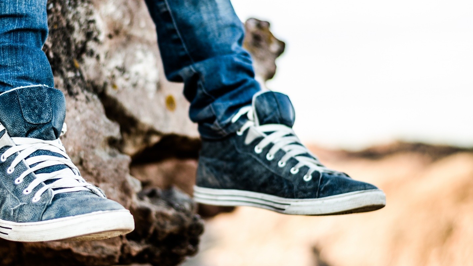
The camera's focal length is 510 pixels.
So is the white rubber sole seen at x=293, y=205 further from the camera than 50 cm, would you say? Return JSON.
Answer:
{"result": true}
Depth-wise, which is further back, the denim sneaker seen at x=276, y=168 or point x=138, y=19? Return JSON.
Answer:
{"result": "point x=138, y=19"}
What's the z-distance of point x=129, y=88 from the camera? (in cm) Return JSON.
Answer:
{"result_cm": 91.7}
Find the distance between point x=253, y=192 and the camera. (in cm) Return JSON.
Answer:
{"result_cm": 70.3}
